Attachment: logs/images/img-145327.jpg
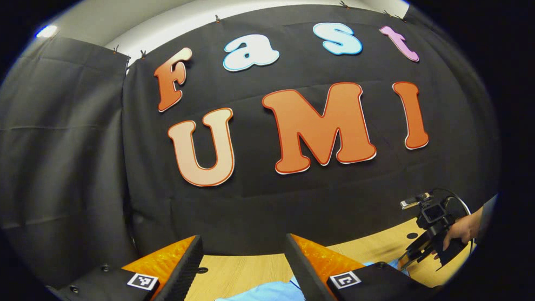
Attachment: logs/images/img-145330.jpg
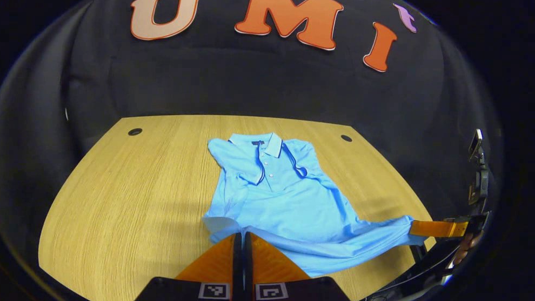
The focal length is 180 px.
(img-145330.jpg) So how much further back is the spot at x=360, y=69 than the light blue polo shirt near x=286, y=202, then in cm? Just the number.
22.0

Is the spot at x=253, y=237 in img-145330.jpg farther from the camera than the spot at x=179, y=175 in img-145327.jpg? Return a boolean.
False

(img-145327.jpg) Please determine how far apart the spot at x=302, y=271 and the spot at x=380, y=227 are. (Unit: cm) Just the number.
72.5

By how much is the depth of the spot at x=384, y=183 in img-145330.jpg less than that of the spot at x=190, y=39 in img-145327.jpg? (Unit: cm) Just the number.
19.7

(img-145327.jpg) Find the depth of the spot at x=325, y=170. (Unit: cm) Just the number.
56.5

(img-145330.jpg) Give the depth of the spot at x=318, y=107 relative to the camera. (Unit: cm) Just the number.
71.1

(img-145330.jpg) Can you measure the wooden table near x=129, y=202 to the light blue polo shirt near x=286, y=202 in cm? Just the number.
34.4

